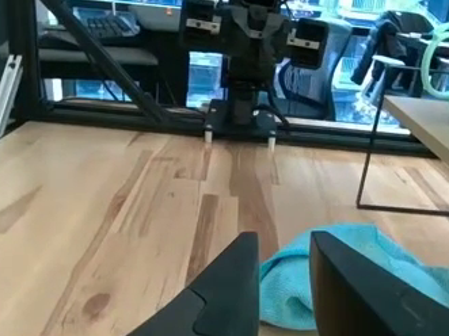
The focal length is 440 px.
From the hand's current position, the blue-teal cloth @ x=440, y=282 is to the right.
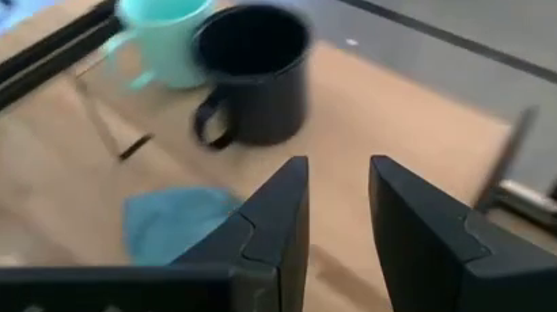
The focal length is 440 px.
From the hand's current position, the blue-teal cloth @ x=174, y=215 is to the left.
